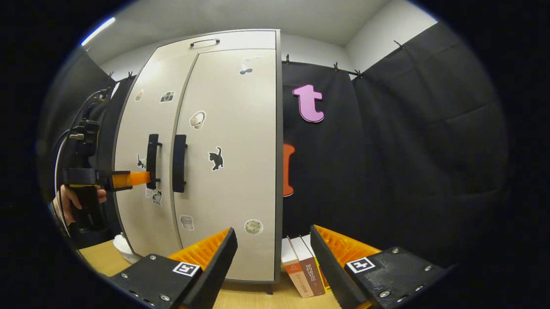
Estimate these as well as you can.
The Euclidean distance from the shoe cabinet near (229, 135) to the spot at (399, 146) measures 79.9 cm.
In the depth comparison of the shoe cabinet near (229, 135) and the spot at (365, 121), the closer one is the shoe cabinet near (229, 135).
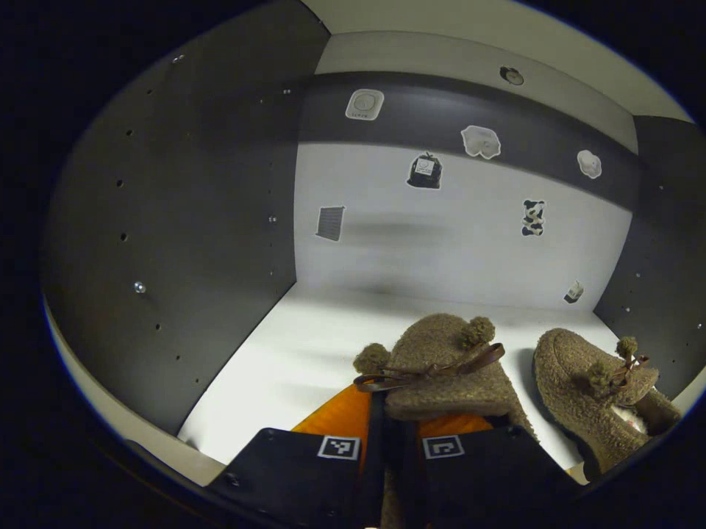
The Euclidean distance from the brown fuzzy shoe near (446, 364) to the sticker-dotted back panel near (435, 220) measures 21.1 cm.
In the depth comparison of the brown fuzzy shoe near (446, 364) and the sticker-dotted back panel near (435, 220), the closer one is the brown fuzzy shoe.
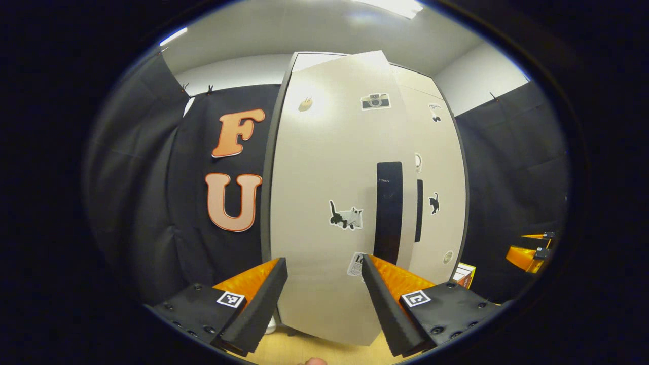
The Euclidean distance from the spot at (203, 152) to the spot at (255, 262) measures 75.6 cm.
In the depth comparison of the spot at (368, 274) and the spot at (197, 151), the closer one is the spot at (368, 274).
